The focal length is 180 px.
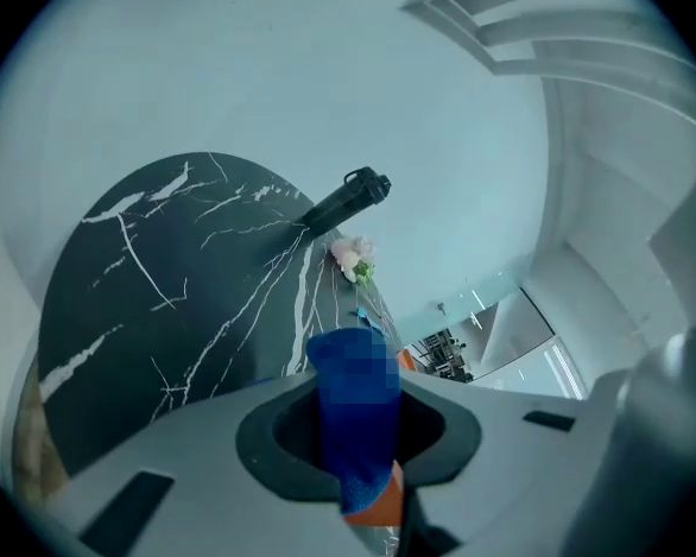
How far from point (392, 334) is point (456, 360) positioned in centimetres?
399.8

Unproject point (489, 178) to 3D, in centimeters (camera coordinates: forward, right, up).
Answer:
(100.0, 103.5, 72.8)

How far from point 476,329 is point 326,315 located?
13.579 ft

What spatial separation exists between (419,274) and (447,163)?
0.981 meters

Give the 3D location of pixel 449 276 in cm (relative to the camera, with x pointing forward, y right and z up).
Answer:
(169.1, 103.9, 2.2)

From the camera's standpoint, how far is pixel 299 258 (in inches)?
12.16

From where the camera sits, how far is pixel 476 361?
3.218 meters

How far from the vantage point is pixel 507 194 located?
3.646 feet

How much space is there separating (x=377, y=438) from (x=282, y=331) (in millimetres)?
152

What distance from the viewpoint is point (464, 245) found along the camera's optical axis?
1.436m

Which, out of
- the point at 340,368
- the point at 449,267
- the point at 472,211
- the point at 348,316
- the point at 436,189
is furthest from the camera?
the point at 449,267

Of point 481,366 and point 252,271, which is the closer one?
point 252,271

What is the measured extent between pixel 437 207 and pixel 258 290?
4.269 ft

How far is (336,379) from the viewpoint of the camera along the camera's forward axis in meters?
0.081

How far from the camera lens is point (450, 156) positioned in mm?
877

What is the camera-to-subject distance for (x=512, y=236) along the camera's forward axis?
1461 mm

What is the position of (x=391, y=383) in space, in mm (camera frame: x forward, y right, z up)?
(78, 21, -51)

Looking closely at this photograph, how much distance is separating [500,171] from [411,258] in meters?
0.989

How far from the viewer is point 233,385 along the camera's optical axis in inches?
4.53

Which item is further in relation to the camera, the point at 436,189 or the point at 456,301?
the point at 456,301

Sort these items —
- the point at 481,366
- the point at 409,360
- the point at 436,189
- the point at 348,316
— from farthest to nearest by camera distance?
the point at 481,366
the point at 436,189
the point at 348,316
the point at 409,360

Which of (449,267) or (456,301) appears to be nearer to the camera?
(449,267)

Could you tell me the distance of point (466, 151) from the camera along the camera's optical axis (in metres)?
0.856
